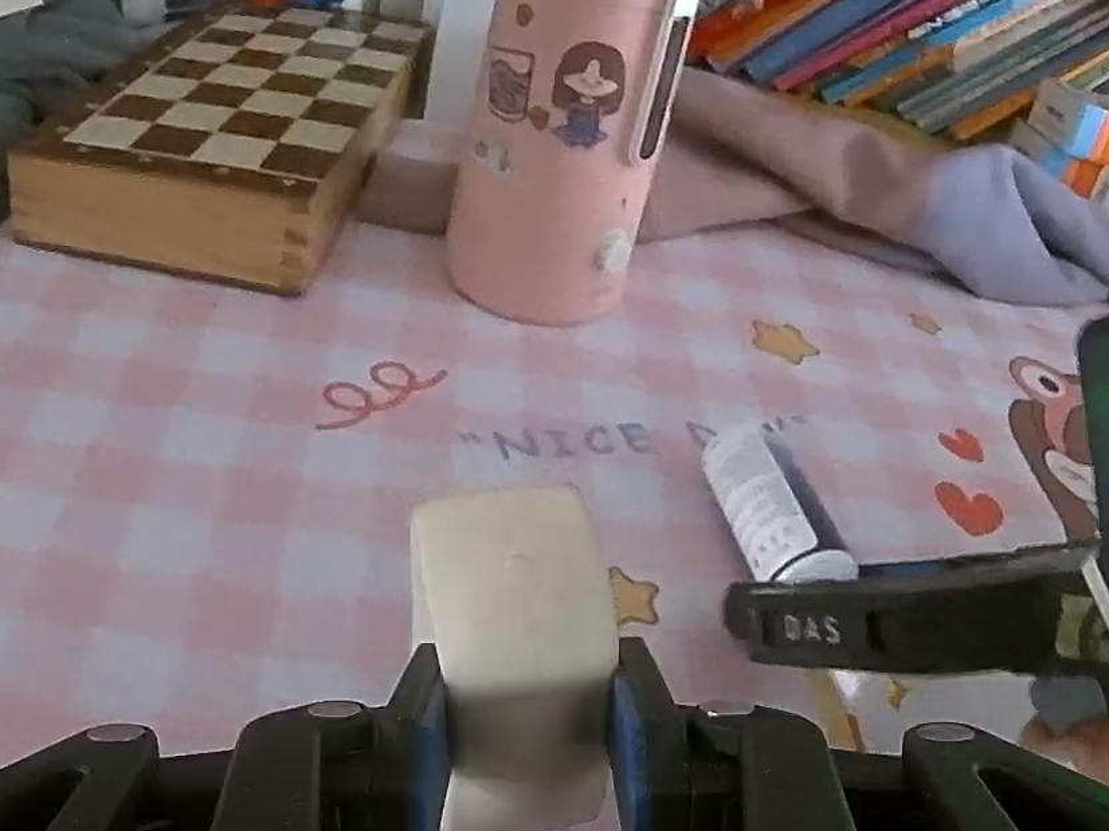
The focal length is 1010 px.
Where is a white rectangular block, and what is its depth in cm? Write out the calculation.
Location: (516, 623)
Edge pixels: (440, 671), (618, 650)
Size in pixels = √((618 − 440)² + (671 − 650)²) = 179 px
Real size ≈ 2.3 cm
Depth = focal length × real size / size in pixels = 1010 × 2.3 / 179 = 13.0 cm
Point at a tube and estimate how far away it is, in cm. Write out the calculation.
Location: (763, 505)
Edge pixels: (732, 536), (812, 488)
Size in pixels = √((812 − 732)² + (536 − 488)²) = 93 px
Real size ≈ 3.2 cm
Depth = focal length × real size / size in pixels = 1010 × 3.2 / 93 = 34.8 cm
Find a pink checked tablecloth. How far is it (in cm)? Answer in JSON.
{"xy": [65, 493], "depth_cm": 31.6}
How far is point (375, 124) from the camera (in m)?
0.496
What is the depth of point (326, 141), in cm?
44.5
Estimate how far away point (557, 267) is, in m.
0.434
